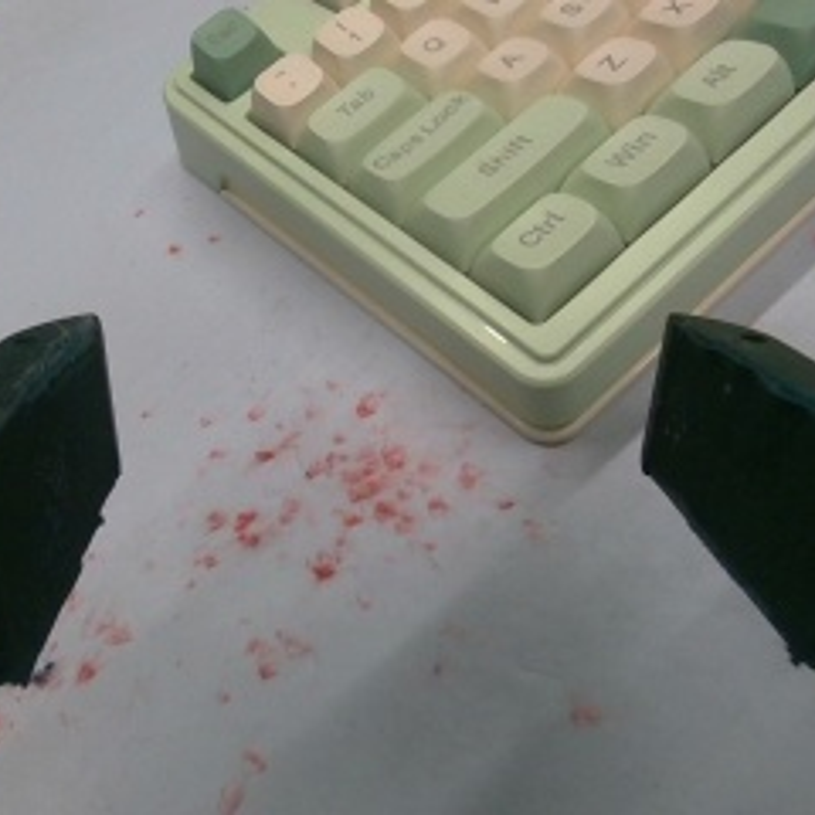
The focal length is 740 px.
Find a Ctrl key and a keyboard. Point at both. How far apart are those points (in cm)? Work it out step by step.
Ctrl key: pixel (555, 246), depth ≈ 12.8 cm
Keyboard: pixel (534, 164), depth ≈ 13.8 cm
Offset across the image ≈ 1.8 cm
Depth offset = 13.8 − 12.8 = 1.0 cm
Straight-line distance = √(offset across the image² + depth offset²) = √(1.8² + 1.0²) = 2.1 cm
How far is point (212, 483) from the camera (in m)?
0.160
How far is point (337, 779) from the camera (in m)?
0.122
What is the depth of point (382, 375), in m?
0.162
